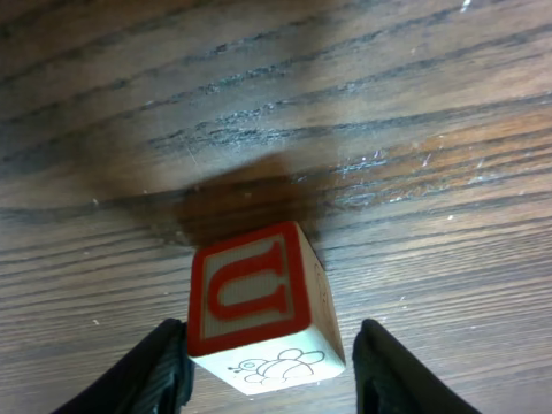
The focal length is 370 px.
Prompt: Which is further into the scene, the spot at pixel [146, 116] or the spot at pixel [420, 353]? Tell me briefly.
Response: The more distant is the spot at pixel [420, 353].

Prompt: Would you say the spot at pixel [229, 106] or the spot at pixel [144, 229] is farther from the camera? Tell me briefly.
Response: The spot at pixel [144, 229] lies farther out.

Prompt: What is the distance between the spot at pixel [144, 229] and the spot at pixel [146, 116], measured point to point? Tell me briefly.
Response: Approximately 33 mm.

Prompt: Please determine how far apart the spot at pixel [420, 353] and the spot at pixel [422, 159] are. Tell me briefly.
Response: ~116 mm

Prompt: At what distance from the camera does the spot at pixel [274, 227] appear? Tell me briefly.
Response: Approximately 93 mm.

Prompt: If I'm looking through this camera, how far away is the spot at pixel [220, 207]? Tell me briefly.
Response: The depth is 90 mm.

